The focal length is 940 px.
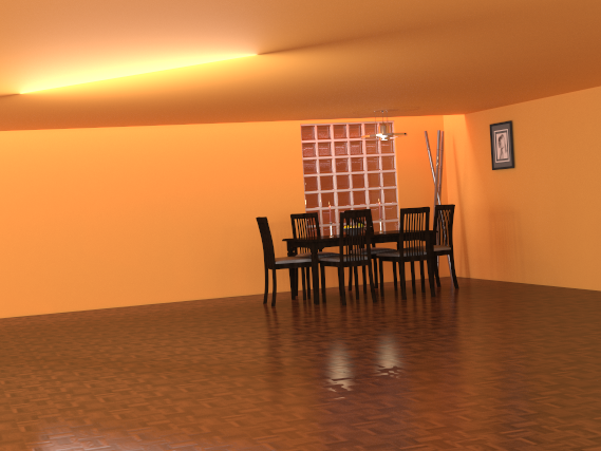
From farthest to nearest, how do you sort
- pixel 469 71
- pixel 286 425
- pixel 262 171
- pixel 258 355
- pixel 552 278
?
pixel 262 171, pixel 552 278, pixel 469 71, pixel 258 355, pixel 286 425

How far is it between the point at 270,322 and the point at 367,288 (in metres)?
2.44

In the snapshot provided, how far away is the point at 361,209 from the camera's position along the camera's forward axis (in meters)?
9.45

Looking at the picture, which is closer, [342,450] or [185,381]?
[342,450]

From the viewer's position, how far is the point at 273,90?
664 centimetres

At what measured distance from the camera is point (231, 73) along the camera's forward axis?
5.65 metres

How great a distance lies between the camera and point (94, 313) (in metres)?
8.60

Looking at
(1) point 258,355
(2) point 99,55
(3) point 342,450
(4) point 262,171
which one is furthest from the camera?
(4) point 262,171

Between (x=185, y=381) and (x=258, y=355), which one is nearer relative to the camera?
(x=185, y=381)

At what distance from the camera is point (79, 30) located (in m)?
3.99

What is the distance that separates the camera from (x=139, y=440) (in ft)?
12.1

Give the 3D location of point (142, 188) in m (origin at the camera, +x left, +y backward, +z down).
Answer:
(1.55, -9.10, -0.36)

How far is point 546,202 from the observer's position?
876cm

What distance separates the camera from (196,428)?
3874mm

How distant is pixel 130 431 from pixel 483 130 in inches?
258

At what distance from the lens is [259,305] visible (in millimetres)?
8461

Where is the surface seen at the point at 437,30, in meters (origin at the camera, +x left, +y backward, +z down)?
(-0.67, -4.68, -0.96)

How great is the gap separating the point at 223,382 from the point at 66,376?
1.03m

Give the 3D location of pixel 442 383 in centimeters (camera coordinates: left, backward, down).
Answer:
(-67, -456, 76)

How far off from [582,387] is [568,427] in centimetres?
75

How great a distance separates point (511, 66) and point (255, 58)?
1983mm

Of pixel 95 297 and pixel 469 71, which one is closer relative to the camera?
pixel 469 71

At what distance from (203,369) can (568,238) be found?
4396mm
